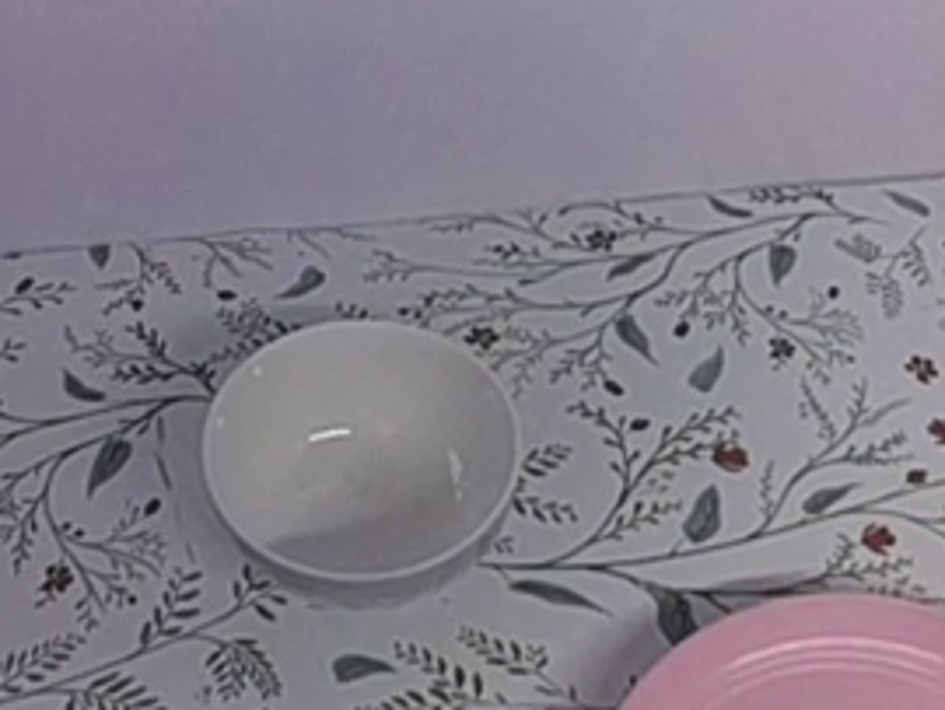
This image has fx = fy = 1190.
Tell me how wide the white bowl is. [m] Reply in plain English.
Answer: The real width of the white bowl is roughly 0.115 m.
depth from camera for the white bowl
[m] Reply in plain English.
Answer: The estimated depth of the white bowl from the camera is 0.458 m.
